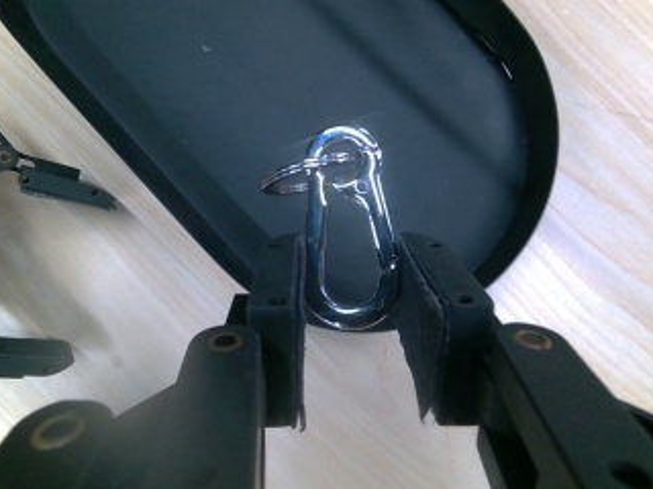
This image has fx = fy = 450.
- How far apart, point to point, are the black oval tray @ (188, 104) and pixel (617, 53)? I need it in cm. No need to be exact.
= 20
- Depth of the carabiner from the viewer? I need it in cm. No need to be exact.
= 21
